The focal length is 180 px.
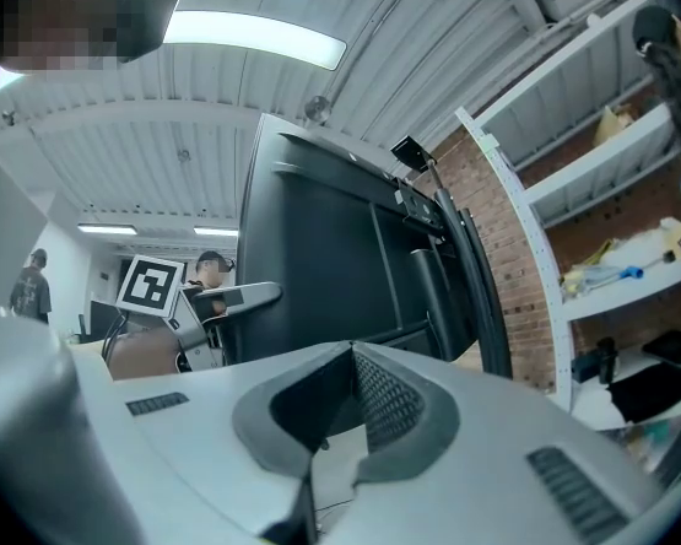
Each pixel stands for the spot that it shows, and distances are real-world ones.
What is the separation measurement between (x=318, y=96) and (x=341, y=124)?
0.674m

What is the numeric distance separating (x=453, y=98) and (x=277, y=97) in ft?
5.424

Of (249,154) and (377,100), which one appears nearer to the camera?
(377,100)

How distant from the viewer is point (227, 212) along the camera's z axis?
8.876 ft

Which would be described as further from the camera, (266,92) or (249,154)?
(249,154)

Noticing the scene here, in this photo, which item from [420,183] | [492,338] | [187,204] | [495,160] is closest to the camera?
[492,338]

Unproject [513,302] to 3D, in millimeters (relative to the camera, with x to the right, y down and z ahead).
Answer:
(1165, 231, 969)

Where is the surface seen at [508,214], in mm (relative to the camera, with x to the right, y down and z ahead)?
(1157, -380, 956)

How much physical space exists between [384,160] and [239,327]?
2188 mm

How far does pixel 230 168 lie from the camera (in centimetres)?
184.8

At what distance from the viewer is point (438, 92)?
3.684 feet

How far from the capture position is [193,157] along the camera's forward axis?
5.129 ft

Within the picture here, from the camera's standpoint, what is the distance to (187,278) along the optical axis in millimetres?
3792

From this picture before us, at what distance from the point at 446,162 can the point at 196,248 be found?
190.81 inches

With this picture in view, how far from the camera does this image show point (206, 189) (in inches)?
82.95

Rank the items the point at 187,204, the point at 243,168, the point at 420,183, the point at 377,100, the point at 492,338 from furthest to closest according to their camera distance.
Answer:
the point at 187,204 → the point at 243,168 → the point at 420,183 → the point at 377,100 → the point at 492,338

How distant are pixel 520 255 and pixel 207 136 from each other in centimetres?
288.1

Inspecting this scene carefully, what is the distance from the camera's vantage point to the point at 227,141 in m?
1.485

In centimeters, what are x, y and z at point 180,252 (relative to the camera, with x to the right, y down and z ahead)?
(-385.7, -41.0, 370.6)

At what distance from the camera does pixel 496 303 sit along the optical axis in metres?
0.507

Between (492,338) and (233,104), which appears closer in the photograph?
(492,338)

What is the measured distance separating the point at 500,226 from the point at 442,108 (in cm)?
134.8

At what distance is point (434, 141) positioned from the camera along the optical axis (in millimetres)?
1360
